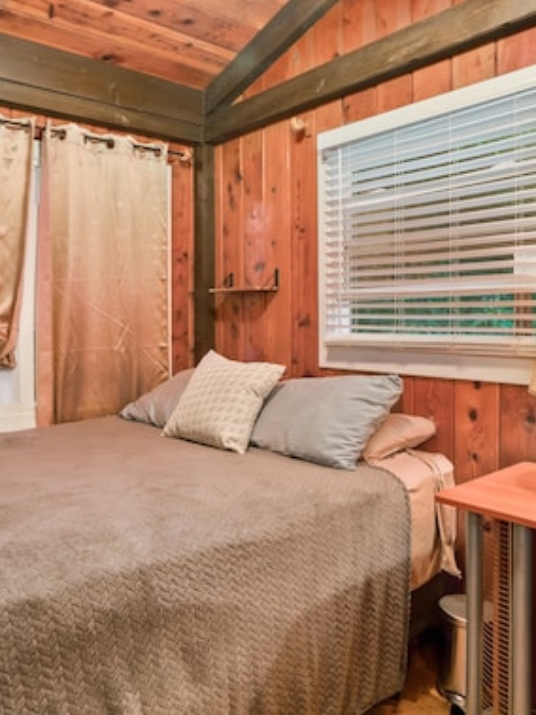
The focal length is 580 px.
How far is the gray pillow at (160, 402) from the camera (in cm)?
277.1
